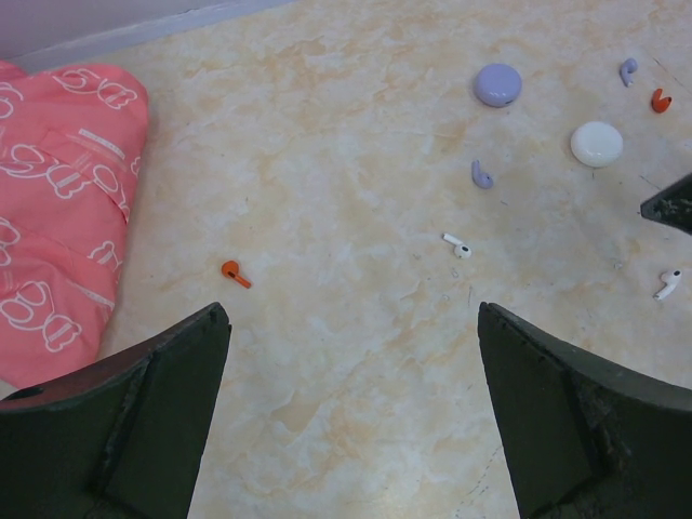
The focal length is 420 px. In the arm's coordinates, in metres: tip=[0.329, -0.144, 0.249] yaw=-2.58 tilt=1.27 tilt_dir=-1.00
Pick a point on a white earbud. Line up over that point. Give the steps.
White earbud: at (671, 278)
Going straight down, the gripper lands at: (364, 388)
Error right in the image ≈ 0.284 m
Error up in the image ≈ 0.096 m
Image right, in the arm's axes = (cos(yaw), sin(yaw)) = (cos(-2.58), sin(-2.58)) = (-0.846, -0.533)
Image up, in the arm's axes = (-sin(yaw), cos(yaw)) = (0.533, -0.846)
Move = error right * image right + error up * image up = 0.284 * (-0.846, -0.533) + 0.096 * (0.533, -0.846) = (-0.189, -0.233) m
Target = tip + move = (0.329, -0.144) + (-0.189, -0.233) = (0.140, -0.377) m
Length of the move = sqrt((-0.189)^2 + (-0.233)^2) = 0.300 m
Already lined up (within 0.02 m)? 0.300 >= 0.02, so no
